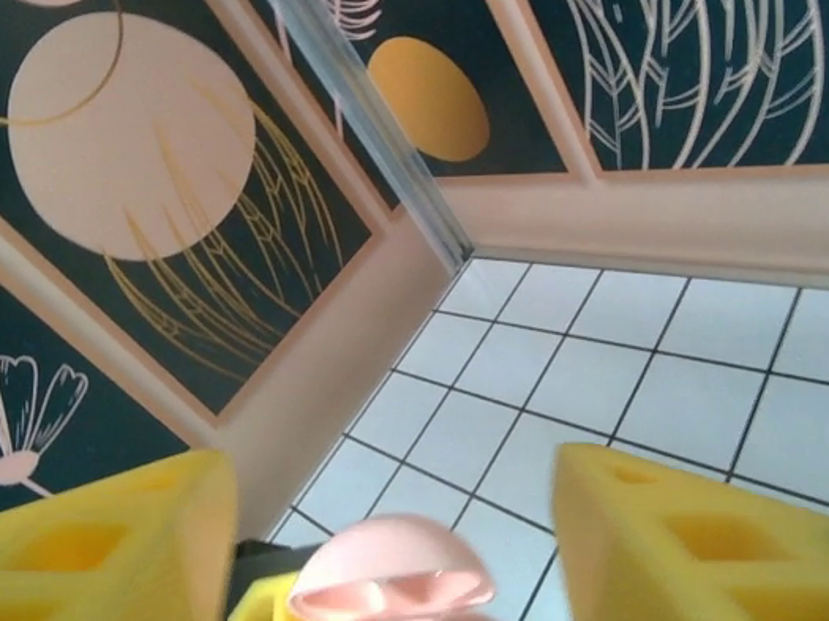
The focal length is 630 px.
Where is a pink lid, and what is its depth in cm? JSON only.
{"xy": [379, 582], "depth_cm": 13.7}
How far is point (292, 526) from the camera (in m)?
0.68
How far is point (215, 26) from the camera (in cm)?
69.1
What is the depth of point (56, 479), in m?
0.61
